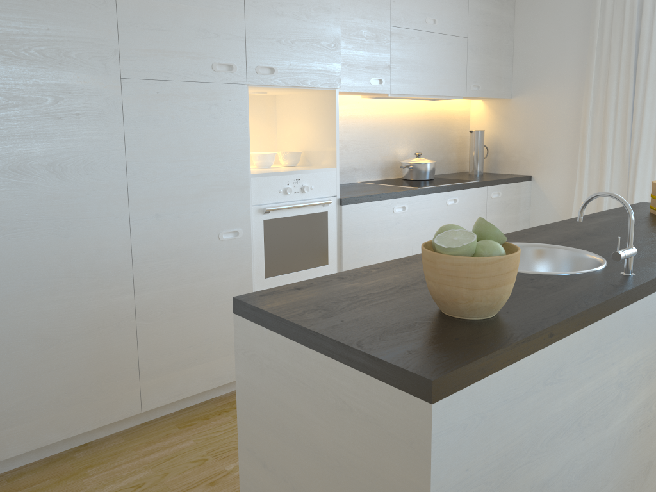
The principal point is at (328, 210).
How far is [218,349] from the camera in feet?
8.98

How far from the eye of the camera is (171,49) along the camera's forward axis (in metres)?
2.43

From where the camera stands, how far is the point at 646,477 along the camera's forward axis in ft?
5.20

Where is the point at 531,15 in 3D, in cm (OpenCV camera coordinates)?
(155, -148, 431)

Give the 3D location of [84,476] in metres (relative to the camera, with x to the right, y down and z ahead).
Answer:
(-0.95, 1.04, 2.22)

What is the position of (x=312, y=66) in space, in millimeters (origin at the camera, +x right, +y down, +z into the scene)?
(-78, -744, 2933)

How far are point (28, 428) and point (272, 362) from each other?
152cm

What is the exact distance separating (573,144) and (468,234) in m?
3.41

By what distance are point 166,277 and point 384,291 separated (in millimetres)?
1438

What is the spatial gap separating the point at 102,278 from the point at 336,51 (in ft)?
5.40

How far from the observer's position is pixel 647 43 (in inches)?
144

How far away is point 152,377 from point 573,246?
1.83m

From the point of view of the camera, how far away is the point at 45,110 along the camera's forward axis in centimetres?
213

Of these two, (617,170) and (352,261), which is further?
(617,170)

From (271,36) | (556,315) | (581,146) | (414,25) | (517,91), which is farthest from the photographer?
(517,91)

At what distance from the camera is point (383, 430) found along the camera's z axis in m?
0.99

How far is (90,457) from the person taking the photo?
2.35 m

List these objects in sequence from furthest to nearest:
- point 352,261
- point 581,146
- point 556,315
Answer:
point 581,146, point 352,261, point 556,315

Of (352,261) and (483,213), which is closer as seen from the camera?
(352,261)

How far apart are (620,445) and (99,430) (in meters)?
2.07

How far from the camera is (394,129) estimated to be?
424 centimetres

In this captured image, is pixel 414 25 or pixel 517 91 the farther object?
pixel 517 91

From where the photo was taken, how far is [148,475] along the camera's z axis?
2224 mm
